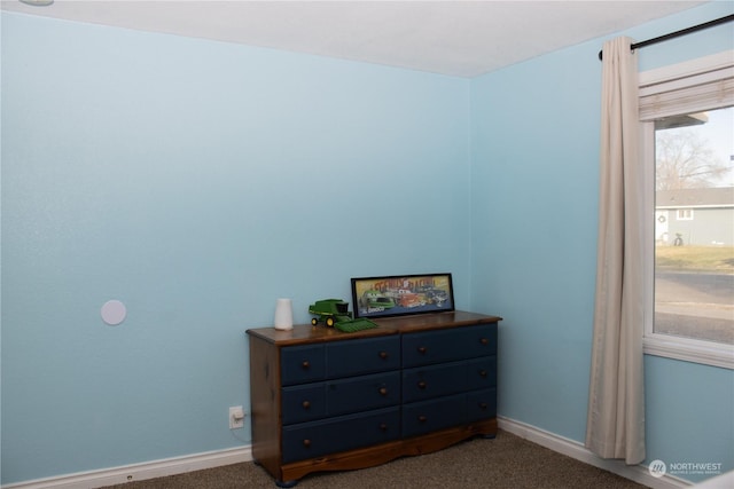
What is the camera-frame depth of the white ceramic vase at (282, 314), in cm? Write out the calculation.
Edges: (283, 298), (283, 330)
True size parallel to the image plane ≈ 18.0 cm
Apparent size = 330 − 298 = 32 px
Focal length ≈ 610 px
Depth = focal length × true size ÷ apparent size = 610 × 18.0 ÷ 32 = 343.1 cm
